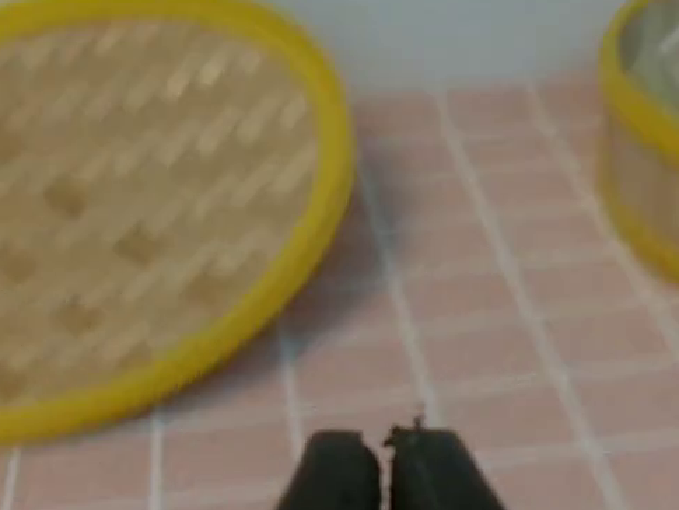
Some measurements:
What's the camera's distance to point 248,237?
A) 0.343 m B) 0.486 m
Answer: B
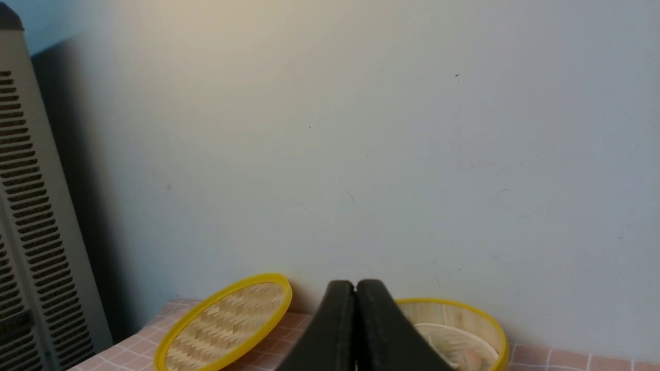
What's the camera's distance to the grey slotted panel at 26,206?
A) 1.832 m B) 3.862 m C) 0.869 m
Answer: C
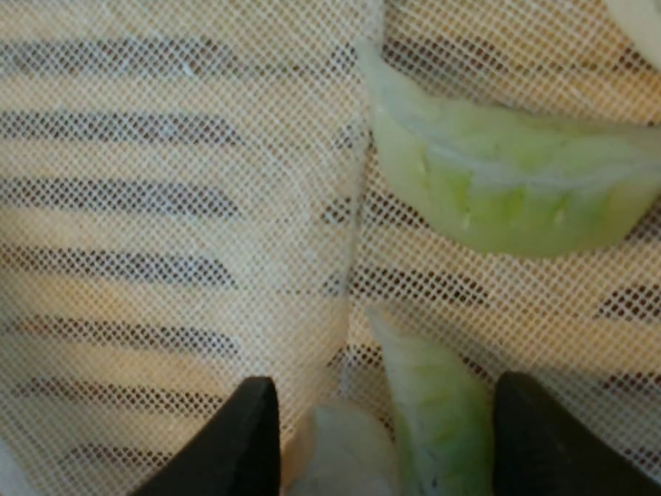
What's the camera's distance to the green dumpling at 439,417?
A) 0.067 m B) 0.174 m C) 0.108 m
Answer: C
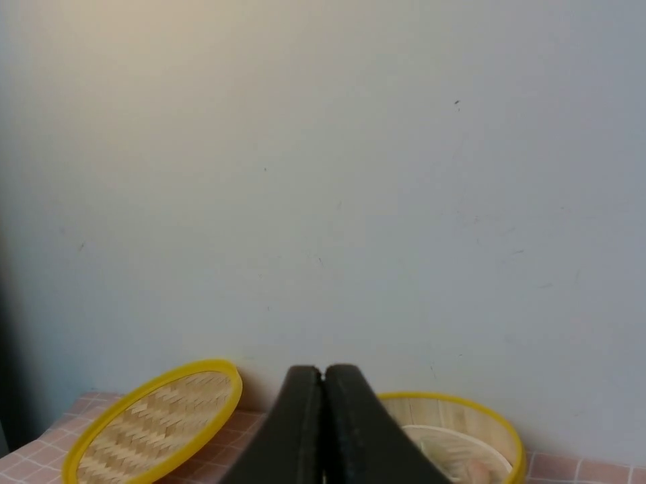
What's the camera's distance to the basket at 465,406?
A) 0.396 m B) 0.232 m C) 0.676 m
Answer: C
